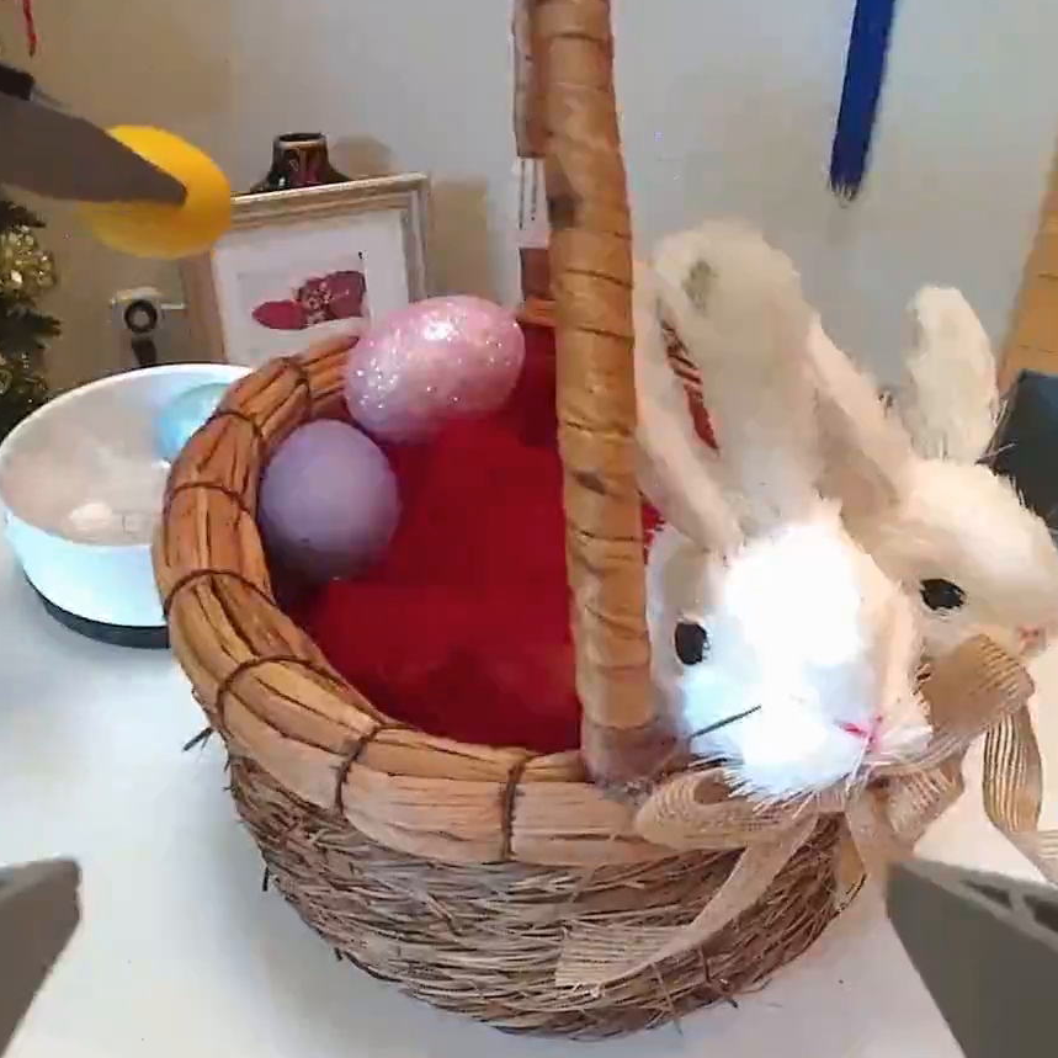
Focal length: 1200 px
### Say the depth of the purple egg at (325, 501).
13.3 inches

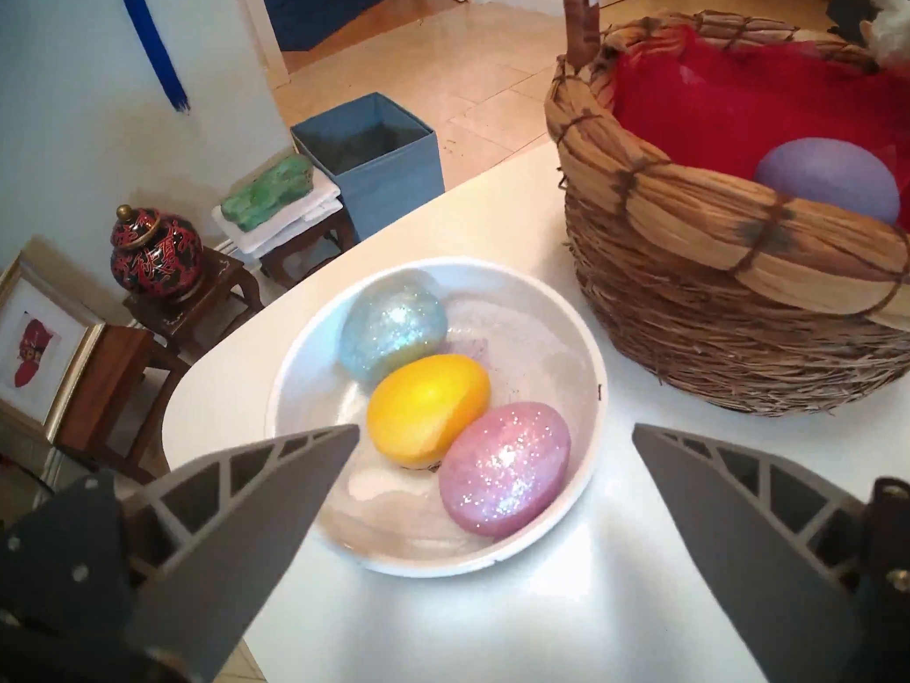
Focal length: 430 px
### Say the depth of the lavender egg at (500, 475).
5.7 inches

